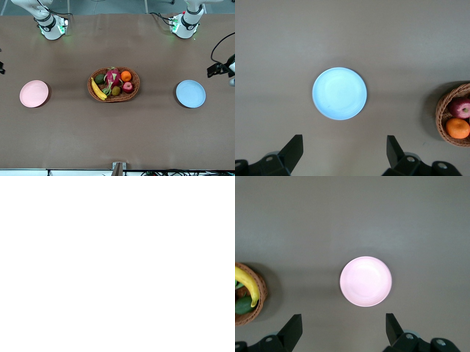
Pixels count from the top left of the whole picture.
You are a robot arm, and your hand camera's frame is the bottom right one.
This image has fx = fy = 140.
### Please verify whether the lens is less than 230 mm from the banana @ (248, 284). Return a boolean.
False

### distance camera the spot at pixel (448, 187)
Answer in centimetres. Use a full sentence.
The spot at pixel (448, 187) sits 53.7 cm from the camera.

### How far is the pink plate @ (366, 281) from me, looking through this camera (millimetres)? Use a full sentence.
In camera coordinates, the pink plate @ (366, 281) has a depth of 567 mm.

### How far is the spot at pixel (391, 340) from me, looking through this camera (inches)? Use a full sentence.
The estimated depth of the spot at pixel (391, 340) from the camera is 5.0 in.

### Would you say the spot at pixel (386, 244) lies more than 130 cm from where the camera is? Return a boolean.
False

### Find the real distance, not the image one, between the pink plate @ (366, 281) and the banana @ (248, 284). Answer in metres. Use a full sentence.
The segment joining the pink plate @ (366, 281) and the banana @ (248, 284) has a length of 0.434 m.

